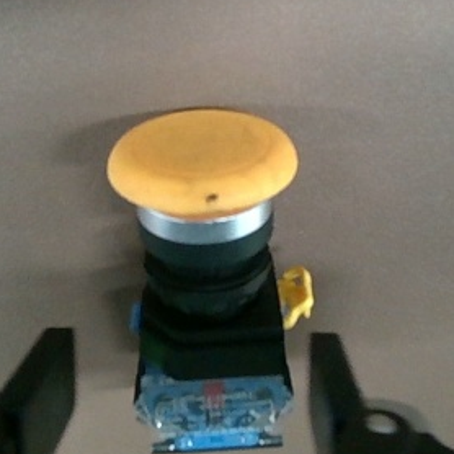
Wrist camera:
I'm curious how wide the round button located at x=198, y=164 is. 3.7 cm.
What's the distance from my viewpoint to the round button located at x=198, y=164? 12.2 cm.
